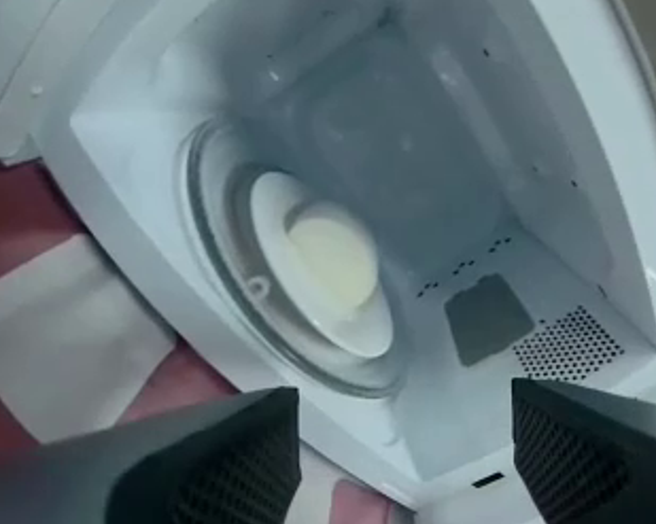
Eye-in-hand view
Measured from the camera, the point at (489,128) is 0.268 m away.
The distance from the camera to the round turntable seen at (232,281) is 0.159 m.
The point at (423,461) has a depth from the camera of 0.195 m.
